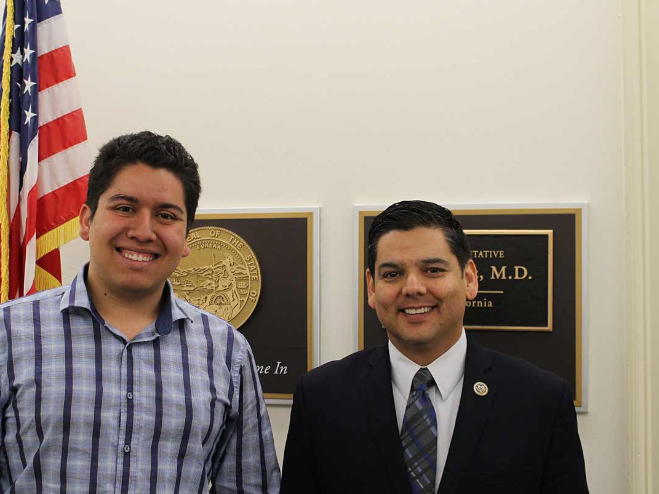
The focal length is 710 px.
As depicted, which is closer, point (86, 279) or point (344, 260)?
point (86, 279)

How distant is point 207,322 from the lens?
5.82ft

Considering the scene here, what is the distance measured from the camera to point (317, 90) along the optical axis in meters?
2.34

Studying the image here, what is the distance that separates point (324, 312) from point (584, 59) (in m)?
1.13

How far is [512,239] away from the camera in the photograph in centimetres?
221

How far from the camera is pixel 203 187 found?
236 cm

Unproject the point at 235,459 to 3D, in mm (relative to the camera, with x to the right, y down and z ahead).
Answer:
(-235, 529, 1751)

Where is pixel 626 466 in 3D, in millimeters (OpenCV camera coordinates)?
(890, 657, 2155)

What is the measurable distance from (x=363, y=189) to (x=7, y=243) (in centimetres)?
113

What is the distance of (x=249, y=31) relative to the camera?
7.79 feet

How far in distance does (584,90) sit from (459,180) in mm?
465

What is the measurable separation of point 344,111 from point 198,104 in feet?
1.65

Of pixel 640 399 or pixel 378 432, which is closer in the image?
pixel 378 432

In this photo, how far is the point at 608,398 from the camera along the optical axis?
217 cm

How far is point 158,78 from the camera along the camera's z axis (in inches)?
95.1

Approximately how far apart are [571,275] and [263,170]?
3.38 ft

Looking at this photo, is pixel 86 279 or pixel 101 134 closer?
pixel 86 279

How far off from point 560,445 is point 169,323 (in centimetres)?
95

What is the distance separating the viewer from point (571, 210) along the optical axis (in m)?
2.18

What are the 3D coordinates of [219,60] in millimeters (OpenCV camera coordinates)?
(-375, -635, 2389)

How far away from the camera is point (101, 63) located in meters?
2.45
